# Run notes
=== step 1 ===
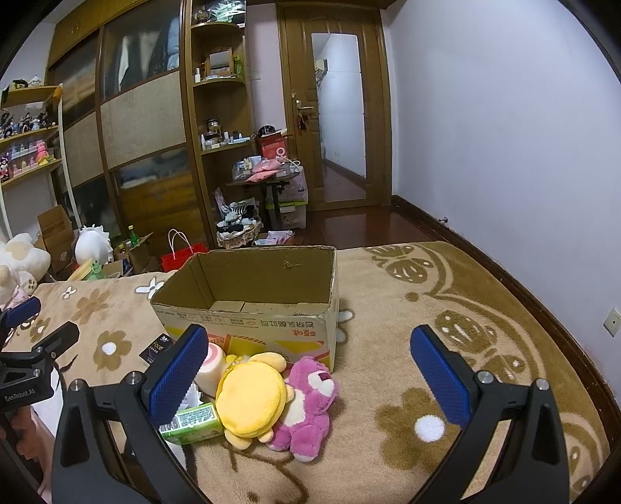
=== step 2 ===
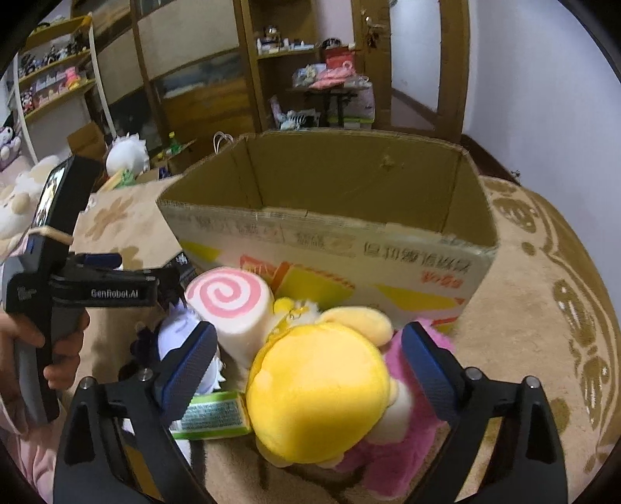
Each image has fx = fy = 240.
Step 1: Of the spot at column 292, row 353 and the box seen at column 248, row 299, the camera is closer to the spot at column 292, row 353.
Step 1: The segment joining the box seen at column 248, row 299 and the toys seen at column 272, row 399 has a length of 0.247 m.
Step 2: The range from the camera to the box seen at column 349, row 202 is 0.272 m.
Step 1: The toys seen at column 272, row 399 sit 0.200 m from the camera.
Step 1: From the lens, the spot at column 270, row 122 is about 1.683 m away.
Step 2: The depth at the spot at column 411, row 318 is 0.154 m.
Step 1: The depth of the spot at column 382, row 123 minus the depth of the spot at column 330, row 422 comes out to 1.578 m.
